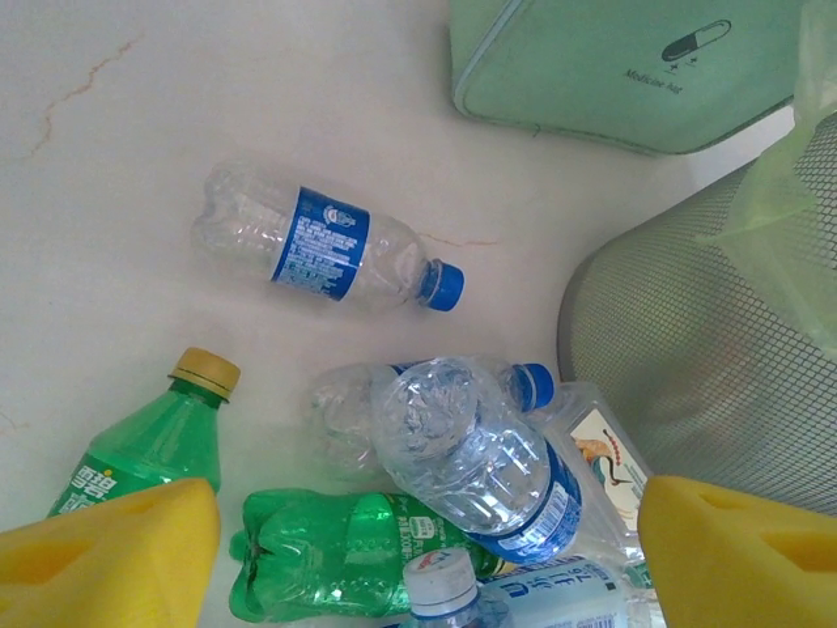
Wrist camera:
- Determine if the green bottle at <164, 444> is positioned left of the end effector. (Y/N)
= Y
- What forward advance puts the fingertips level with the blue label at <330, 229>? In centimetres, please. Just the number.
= 19.8
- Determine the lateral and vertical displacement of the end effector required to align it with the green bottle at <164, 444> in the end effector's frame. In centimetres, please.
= left: 11.7, down: 8.1
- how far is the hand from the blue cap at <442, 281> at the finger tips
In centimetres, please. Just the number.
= 22.9
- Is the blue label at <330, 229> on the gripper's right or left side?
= left
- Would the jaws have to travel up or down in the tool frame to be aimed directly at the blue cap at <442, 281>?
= down
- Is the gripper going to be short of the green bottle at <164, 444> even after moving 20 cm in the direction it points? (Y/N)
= N
